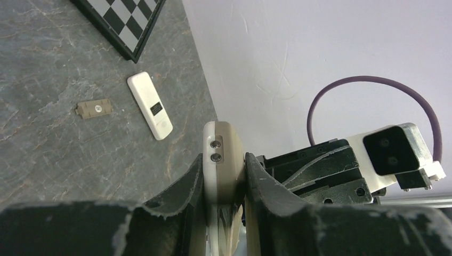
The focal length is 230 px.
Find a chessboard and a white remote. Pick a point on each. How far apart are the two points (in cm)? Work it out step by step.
Chessboard: at (123, 18), depth ≈ 41.3 cm
White remote: at (140, 84), depth ≈ 43.0 cm
Gap across the image ≈ 11.7 cm
Depth gap = 43.0 - 41.3 = 1.7 cm
Total distance = √(gap across the image² + depth gap²) = √(11.7² + 1.7²) = 11.8 cm
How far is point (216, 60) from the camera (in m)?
0.761
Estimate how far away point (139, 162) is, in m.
0.413
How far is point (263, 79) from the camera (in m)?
0.741
